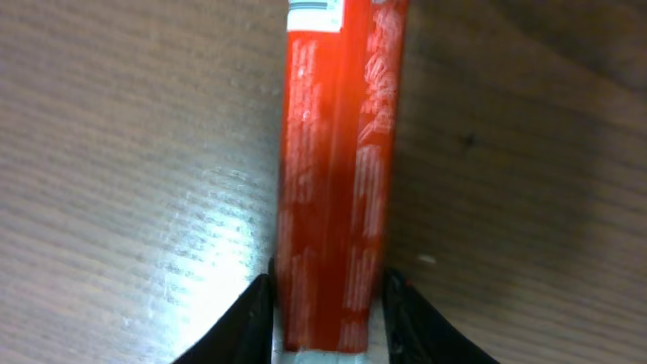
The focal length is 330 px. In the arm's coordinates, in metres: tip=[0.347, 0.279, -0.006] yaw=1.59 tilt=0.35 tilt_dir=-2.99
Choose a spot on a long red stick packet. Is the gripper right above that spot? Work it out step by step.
Long red stick packet: at (345, 31)
Spot straight below the gripper: (319, 300)
Error right in the image ≈ 0.005 m
Error up in the image ≈ 0.072 m
Image right, in the arm's axes = (cos(yaw), sin(yaw)) = (cos(1.59), sin(1.59)) = (-0.019, 1.000)
Image up, in the arm's axes = (-sin(yaw), cos(yaw)) = (-1.000, -0.019)
Move = error right · image right + error up · image up = 0.005 · (-0.019, 1.000) + 0.072 · (-1.000, -0.019) = (-0.072, 0.004) m
Goal = tip + move = (0.347, 0.279) + (-0.072, 0.004) = (0.275, 0.283) m
Distance to move = √((-0.072)² + 0.004²) = 0.072 m
Lined up (within 0.02 m)? 0.072 ≥ 0.02, so no
